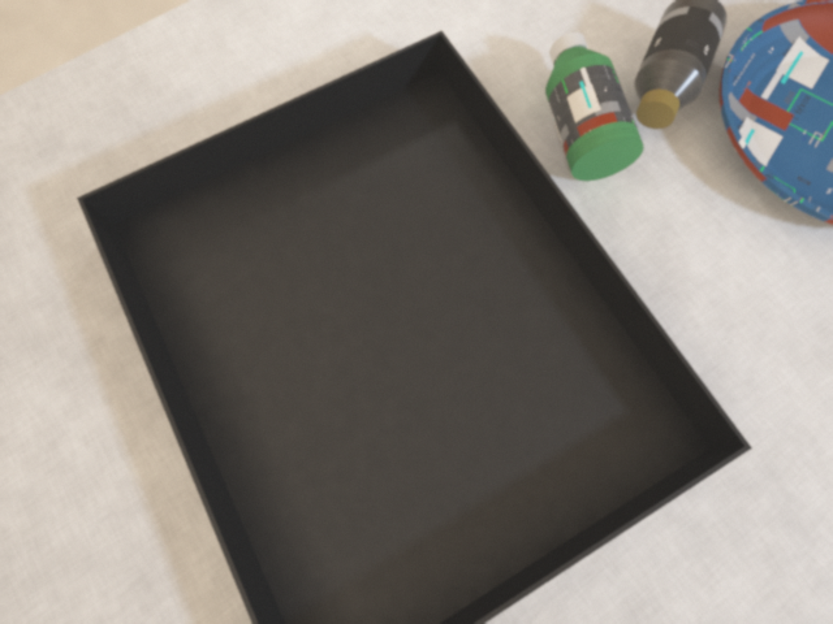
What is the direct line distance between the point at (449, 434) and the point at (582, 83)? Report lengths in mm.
286 millimeters
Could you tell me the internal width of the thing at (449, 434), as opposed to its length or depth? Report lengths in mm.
308 millimeters
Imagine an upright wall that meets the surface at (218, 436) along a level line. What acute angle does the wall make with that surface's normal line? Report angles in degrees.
0°
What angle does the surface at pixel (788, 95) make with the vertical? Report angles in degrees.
90°
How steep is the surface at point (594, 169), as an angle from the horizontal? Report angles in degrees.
90°
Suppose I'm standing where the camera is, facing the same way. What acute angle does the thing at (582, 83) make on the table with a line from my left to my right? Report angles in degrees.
79°
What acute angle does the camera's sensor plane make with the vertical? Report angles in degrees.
73°
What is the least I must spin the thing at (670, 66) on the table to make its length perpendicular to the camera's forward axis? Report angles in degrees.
64°
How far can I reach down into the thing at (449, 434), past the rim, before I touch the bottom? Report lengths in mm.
41 millimeters
